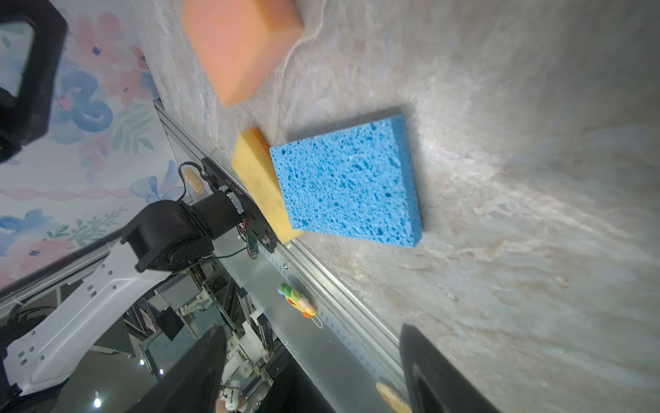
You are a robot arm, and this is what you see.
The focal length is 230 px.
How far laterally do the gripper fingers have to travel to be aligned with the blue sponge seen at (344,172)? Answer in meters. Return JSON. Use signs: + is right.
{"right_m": 0.024}

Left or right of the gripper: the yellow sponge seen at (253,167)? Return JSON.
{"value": "left"}

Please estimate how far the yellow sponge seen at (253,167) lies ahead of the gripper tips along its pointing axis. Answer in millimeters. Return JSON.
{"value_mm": 177}

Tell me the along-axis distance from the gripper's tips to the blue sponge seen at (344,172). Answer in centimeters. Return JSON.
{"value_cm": 8.9}

